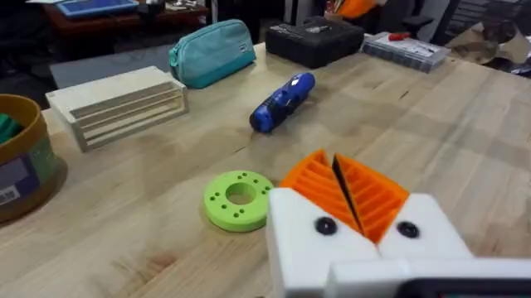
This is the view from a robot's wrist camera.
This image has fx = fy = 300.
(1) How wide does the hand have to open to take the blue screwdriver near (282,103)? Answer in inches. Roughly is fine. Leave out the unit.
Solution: 2
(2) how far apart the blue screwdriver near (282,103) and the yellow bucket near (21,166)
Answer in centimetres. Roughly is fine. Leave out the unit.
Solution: 36
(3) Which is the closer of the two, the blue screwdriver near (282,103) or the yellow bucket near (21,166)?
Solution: yellow bucket
